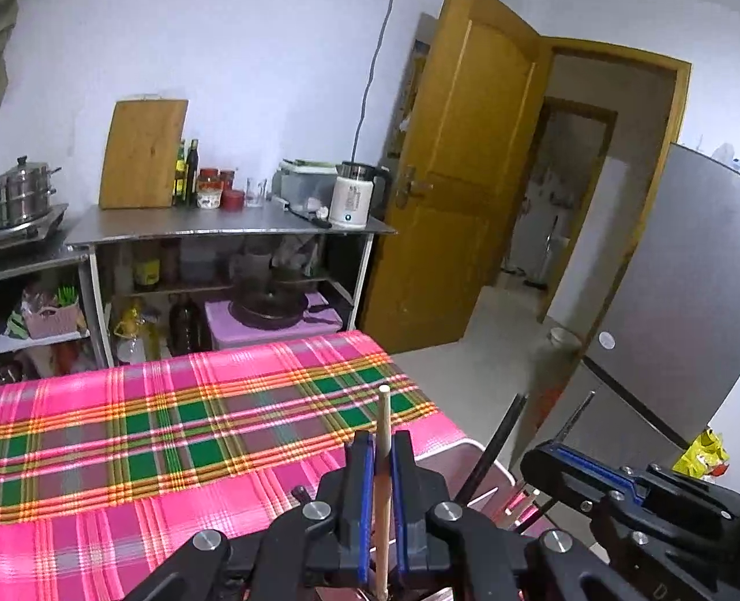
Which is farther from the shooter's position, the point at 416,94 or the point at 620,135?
the point at 620,135

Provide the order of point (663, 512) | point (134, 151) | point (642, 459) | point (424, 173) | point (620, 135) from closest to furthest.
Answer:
point (663, 512)
point (642, 459)
point (134, 151)
point (424, 173)
point (620, 135)

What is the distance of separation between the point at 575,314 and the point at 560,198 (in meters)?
1.621

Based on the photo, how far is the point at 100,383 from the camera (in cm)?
40.1

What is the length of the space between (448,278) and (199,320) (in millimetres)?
1268

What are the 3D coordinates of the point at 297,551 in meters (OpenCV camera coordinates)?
(-0.016, 0.052, 0.060)

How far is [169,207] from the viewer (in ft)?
3.983

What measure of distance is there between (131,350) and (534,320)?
9.803ft

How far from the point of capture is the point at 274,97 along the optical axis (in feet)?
4.315

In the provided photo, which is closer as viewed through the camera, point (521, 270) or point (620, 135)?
point (620, 135)

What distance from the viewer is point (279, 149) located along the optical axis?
4.737 feet

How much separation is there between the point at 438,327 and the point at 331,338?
1.467 meters

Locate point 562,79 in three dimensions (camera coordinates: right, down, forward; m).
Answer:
(1.684, -2.091, 2.417)

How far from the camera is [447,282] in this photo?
1891 mm

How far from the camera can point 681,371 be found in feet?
2.324

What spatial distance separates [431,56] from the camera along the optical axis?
1.184 metres

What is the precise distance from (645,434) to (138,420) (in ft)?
4.063

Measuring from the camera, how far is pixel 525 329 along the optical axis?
270.0 cm

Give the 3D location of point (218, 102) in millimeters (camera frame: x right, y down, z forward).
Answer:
(-619, -834, 1205)

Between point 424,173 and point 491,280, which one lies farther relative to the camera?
point 491,280

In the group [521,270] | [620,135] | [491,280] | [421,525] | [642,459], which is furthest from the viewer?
[521,270]

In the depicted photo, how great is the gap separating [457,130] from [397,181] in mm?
386

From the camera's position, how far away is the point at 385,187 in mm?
1300
